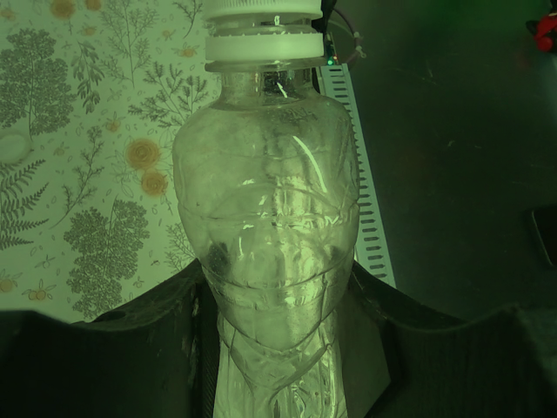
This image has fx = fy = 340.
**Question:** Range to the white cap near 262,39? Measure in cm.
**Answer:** 7.5

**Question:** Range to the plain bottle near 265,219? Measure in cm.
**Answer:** 8.0

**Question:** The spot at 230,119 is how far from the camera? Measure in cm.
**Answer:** 8.3

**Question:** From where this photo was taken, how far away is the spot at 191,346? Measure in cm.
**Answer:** 8.9

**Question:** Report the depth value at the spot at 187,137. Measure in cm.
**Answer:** 8.9

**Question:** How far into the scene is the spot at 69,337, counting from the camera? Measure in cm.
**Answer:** 4.3

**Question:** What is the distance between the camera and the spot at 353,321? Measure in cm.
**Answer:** 9.8

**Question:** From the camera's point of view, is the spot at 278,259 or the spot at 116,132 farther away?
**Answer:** spot at 116,132

